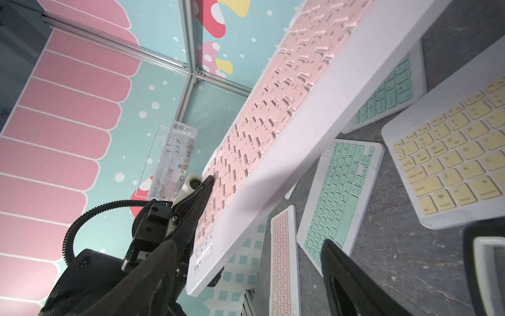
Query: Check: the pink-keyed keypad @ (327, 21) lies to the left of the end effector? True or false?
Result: False.
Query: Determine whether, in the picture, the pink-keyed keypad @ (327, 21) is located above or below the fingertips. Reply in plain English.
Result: The pink-keyed keypad @ (327, 21) appears above the fingertips in the picture.
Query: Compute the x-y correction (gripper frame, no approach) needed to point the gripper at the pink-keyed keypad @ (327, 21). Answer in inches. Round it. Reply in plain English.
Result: The in-plane displacement from the gripper axis to the pink-keyed keypad @ (327, 21) amounts to 2 inches right and 4 inches up.
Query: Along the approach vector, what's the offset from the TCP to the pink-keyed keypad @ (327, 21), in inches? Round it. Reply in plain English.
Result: Along the tool axis, the pink-keyed keypad @ (327, 21) sits beyond the tool tip by 3 inches.
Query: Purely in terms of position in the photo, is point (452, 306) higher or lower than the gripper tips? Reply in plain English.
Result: In the photo, point (452, 306) appears lower than the gripper tips.
